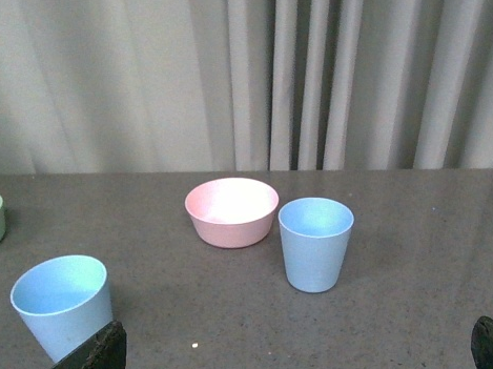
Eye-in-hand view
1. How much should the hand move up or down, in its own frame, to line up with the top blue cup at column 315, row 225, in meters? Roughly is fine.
down by 0.15 m
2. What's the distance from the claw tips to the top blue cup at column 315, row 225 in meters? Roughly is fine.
roughly 0.37 m
